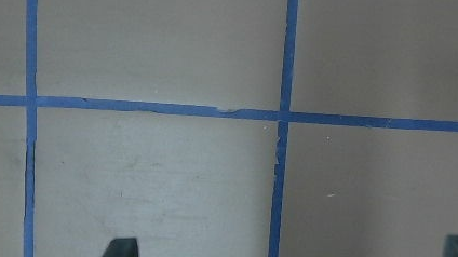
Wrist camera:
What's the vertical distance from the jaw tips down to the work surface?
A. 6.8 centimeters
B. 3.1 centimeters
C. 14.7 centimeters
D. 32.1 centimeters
D
